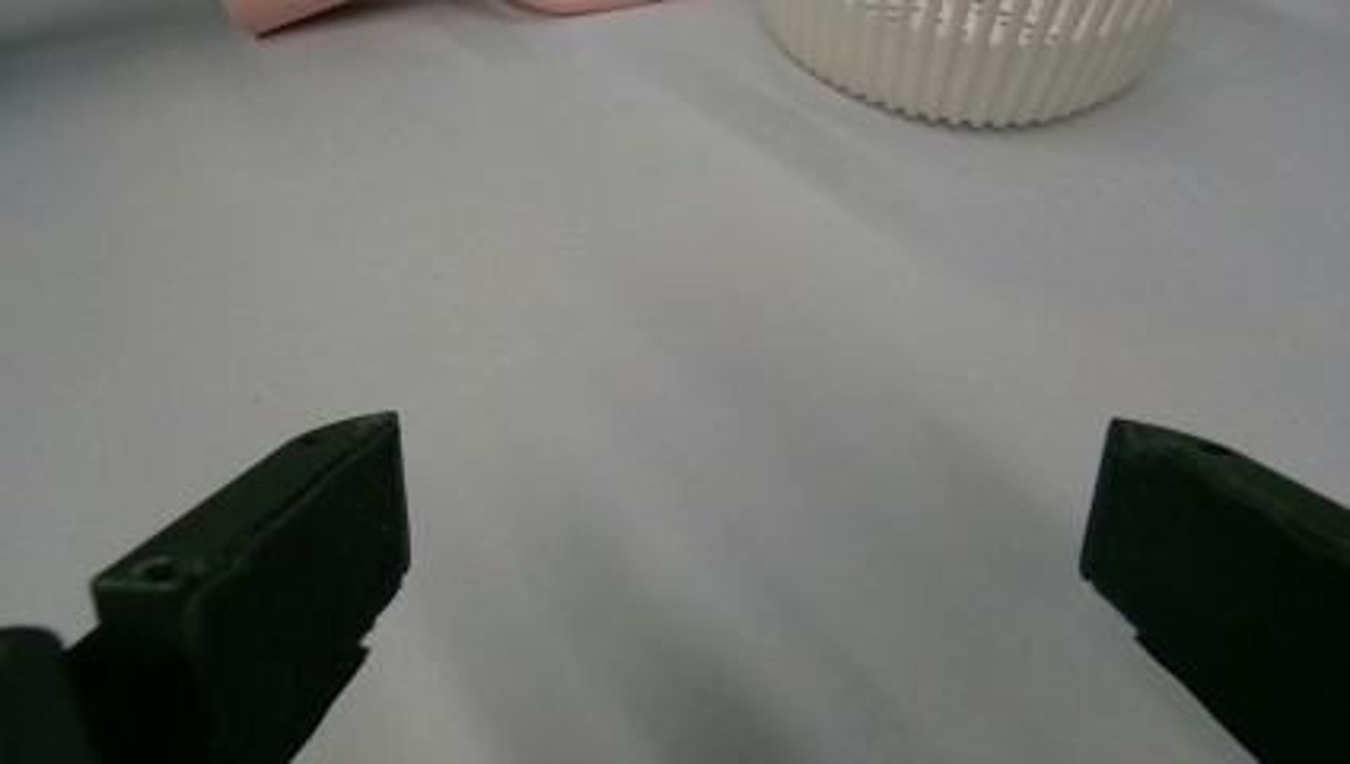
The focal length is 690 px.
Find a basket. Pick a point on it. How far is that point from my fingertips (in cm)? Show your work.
Where the fingertips would meet: at (728, 435), depth ≈ 11.2 cm
Basket: at (972, 55), depth ≈ 20.5 cm
Forward = object depth - fingertip depth = 20.5 - 11.2 = 9.3 cm
Right of the fingertips ≈ 8.1 cm
Down from the fingertips ≈ -10.6 cm
Straight-line distance = √(forward² + right² + down²) = √(9.3² + 8.1² + (-10.6)²) = 16.3 cm
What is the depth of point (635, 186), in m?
0.226
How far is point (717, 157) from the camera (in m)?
0.232
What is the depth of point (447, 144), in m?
0.246
